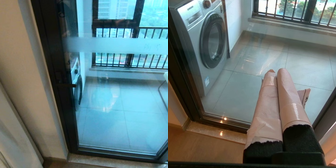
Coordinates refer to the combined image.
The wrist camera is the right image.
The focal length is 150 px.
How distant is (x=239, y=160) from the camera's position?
1144mm

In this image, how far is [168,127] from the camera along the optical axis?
1312mm

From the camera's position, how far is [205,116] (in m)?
1.283

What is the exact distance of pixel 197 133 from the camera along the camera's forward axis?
4.187 feet

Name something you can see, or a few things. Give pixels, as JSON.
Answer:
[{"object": "silver front-loading washing machine", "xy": [204, 44]}]

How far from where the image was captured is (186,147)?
47.59 inches
